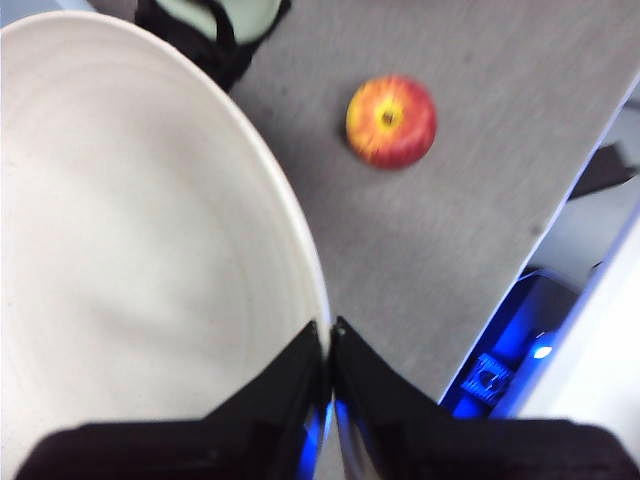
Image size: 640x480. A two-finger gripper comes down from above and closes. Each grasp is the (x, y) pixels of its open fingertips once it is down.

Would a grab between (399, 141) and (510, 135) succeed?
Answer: No

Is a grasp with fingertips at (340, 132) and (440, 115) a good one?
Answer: Yes

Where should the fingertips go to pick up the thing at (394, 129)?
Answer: [[339, 137], [444, 127]]

